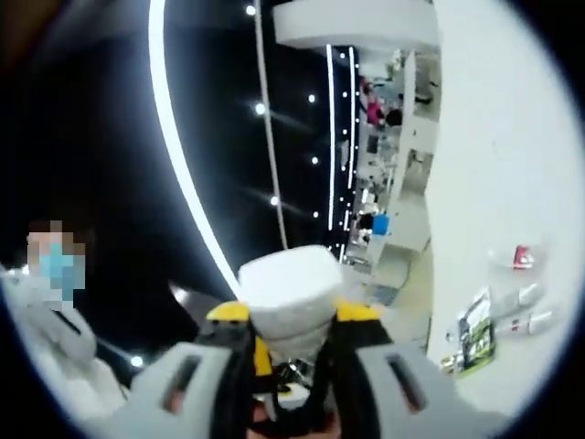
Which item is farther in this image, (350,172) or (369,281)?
(350,172)

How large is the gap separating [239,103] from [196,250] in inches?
79.63

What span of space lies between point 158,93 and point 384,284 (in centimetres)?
436.3

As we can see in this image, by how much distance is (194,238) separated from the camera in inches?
84.62

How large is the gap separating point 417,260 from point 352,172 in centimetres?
393.9

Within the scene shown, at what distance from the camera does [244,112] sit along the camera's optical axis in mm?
2294

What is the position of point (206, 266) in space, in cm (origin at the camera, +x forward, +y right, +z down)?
(239.2, -121.0, 68.1)

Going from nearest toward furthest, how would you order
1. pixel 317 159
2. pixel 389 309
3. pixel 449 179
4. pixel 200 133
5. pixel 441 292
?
pixel 441 292
pixel 449 179
pixel 389 309
pixel 200 133
pixel 317 159

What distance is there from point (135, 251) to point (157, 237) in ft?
1.058

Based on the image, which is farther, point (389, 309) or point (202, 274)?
point (202, 274)

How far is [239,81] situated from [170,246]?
7.481 feet

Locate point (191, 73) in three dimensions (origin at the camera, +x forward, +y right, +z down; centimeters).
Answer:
(145.0, -114.0, -160.6)

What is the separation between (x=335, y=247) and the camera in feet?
20.592

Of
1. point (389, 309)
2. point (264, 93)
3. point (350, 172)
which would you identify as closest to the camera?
point (389, 309)

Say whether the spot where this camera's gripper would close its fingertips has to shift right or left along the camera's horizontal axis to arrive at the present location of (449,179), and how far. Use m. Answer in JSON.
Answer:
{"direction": "right", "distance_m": 0.582}

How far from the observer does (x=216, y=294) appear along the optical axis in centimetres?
262.5

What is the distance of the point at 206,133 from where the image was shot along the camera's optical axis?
195.7cm

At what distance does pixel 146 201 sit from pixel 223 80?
1.700 metres

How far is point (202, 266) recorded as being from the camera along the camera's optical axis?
7.684 ft

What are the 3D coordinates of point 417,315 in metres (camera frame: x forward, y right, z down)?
(1.579, 1.363, 1.078)

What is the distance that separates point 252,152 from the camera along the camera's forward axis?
2.667 m

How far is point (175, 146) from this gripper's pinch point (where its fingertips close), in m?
1.689

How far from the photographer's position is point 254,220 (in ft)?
10.366

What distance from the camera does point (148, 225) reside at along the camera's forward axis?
63.28 inches

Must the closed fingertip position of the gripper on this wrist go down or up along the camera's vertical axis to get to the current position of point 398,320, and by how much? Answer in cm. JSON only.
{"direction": "down", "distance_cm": 103.1}

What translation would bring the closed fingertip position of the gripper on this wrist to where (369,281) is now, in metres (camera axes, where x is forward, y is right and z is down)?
(3.688, 1.664, 1.351)

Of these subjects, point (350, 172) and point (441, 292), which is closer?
point (441, 292)
